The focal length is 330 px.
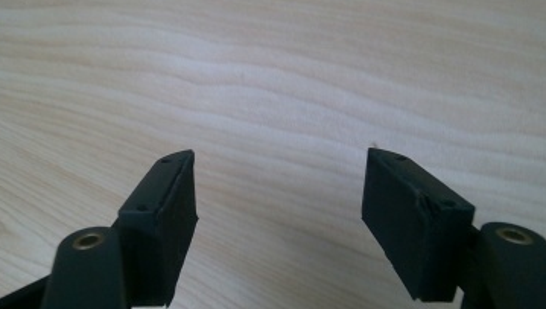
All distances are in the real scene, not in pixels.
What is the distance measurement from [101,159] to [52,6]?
0.12 m

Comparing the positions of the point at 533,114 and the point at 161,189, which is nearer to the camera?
the point at 161,189

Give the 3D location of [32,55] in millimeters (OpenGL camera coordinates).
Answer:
(-149, 61, -194)

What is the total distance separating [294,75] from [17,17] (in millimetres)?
190

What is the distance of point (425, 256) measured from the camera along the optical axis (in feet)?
0.24

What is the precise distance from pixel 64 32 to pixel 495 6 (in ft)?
0.81

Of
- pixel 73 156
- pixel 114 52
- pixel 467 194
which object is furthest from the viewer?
pixel 114 52

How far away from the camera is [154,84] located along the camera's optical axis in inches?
7.00

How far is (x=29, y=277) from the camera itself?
0.15 metres

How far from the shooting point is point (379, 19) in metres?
0.18

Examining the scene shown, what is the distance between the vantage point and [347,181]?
5.94 inches

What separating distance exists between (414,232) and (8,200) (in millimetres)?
189

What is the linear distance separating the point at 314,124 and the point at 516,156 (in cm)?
8.8

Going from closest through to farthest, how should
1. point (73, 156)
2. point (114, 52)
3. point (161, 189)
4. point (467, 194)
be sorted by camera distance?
point (161, 189), point (467, 194), point (73, 156), point (114, 52)

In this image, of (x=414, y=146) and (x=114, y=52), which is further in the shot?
(x=114, y=52)

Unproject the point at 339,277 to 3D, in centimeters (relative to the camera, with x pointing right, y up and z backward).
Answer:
(2.7, -5.1, -13.8)

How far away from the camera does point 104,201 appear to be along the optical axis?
0.517 ft

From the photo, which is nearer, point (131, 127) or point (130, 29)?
point (131, 127)

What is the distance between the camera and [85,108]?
0.581 ft

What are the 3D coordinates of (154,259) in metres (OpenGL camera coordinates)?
(-0.025, -0.022, -0.069)

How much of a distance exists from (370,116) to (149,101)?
0.375 feet

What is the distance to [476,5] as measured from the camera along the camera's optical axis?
17.6 cm

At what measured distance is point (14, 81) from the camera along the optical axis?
0.19 m
